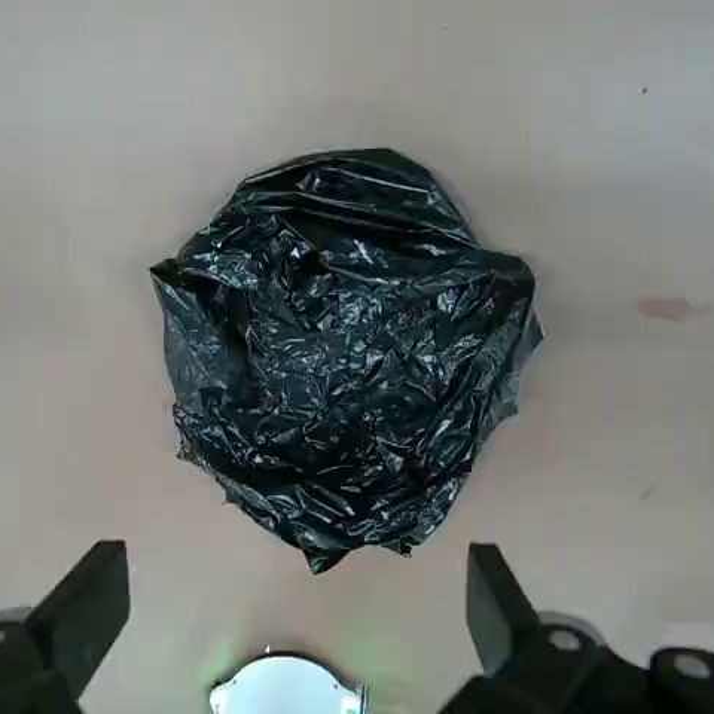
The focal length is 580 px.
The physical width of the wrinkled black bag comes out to 32 centimeters.
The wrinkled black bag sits 54 centimeters from the camera.
